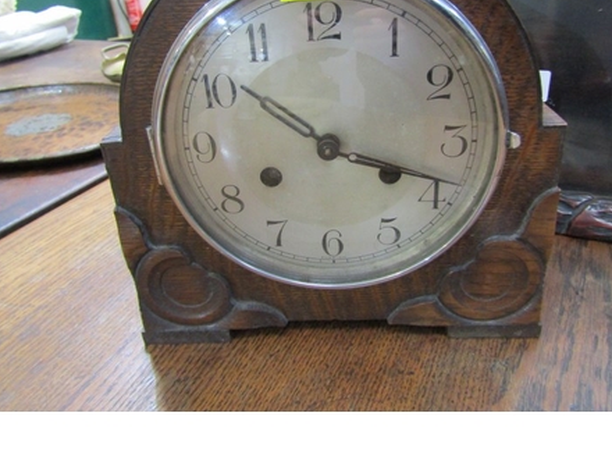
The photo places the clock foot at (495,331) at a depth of 386 millimeters.
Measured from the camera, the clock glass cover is 356 millimeters away.
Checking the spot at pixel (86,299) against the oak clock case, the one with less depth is the oak clock case.
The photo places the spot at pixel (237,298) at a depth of 388 millimeters.
